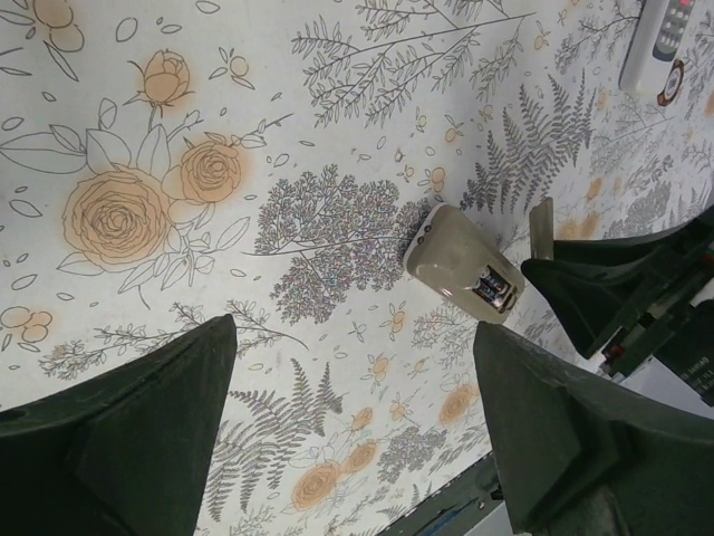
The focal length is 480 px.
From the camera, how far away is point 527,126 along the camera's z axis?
327 millimetres

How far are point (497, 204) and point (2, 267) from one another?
0.287 meters

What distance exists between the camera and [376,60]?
23.2 cm

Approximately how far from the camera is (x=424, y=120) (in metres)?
0.266

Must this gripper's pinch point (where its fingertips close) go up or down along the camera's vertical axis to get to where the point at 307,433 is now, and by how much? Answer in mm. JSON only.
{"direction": "down", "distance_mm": 87}

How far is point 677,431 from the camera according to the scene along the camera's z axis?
0.065 meters

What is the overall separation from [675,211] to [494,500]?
16.40 inches

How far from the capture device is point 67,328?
191 mm

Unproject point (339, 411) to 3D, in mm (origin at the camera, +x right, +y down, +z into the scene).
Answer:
(-12, 96, 322)

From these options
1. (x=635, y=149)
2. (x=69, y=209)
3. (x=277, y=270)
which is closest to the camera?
(x=69, y=209)

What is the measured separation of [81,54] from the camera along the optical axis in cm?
16.0

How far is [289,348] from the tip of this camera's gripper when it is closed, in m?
0.130

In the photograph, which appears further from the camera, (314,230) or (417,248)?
(417,248)

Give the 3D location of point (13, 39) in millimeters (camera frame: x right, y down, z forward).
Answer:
(-106, -70, 148)

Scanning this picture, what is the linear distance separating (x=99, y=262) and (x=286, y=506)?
221mm

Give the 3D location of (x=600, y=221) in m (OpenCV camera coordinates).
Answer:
(0.236, -0.045, 0.460)

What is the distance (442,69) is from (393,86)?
3.6 cm

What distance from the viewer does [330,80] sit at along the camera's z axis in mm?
221

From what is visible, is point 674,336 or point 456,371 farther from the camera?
point 456,371

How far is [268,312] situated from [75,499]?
184 millimetres

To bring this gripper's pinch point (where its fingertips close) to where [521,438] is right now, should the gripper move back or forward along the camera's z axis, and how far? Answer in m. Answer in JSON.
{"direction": "back", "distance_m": 0.041}

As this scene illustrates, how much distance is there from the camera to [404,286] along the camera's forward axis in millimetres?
312

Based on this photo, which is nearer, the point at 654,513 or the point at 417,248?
the point at 654,513

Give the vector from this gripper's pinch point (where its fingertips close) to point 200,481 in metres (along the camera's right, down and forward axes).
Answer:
(-0.038, 0.033, -0.030)

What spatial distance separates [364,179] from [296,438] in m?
0.168

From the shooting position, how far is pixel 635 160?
1.496 ft

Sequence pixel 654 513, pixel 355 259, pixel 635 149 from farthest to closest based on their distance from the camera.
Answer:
pixel 635 149, pixel 355 259, pixel 654 513
